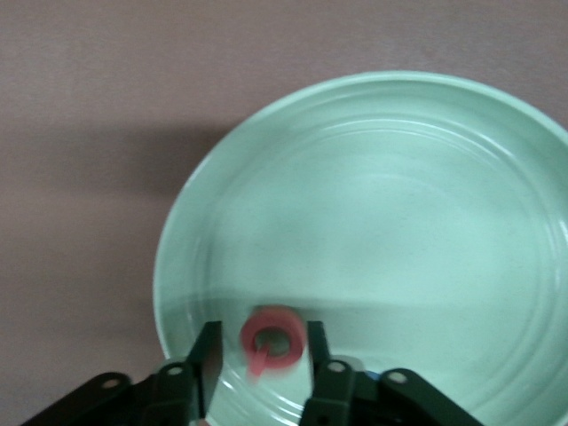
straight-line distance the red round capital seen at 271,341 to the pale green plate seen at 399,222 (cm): 9
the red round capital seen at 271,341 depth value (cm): 17
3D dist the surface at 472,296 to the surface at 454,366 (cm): 4
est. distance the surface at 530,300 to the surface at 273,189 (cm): 13
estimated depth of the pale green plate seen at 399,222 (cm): 16
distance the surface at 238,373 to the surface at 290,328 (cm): 4
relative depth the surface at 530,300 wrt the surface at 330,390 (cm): 6
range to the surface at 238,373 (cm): 18
